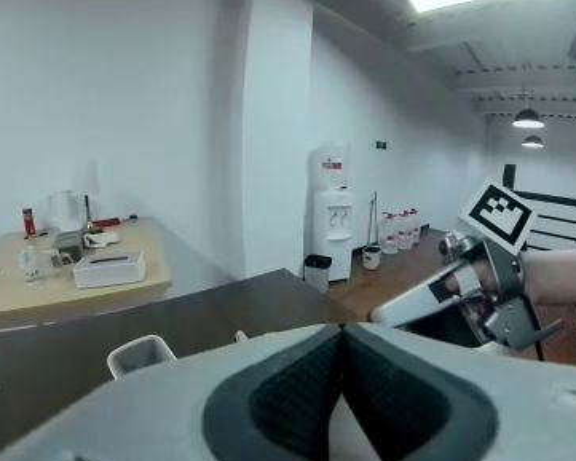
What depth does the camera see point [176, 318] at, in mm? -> Roughly 579 millimeters.
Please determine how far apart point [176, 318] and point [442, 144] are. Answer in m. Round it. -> approx 4.54 meters
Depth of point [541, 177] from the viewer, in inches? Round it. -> Around 124 inches.
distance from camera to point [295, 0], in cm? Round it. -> That's 140 centimeters.
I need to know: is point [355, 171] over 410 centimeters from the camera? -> nope
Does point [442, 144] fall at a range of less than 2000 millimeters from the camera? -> nope
